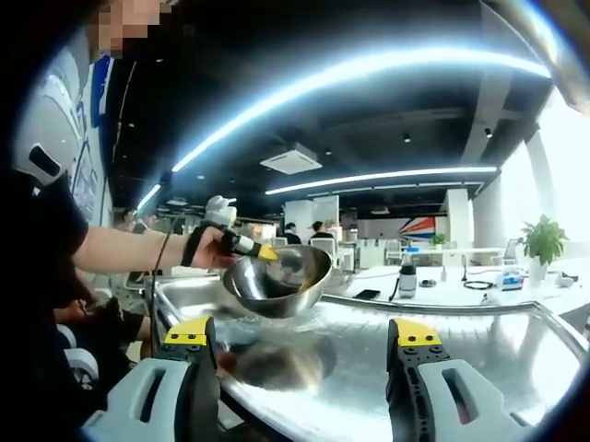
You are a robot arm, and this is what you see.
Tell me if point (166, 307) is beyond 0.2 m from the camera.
Yes
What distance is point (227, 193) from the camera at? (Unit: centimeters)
531.1 cm
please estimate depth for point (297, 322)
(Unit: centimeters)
37.6 cm
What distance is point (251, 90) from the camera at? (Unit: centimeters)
193.9 cm
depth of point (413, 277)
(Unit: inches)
24.9 in
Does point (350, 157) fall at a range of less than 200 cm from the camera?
No
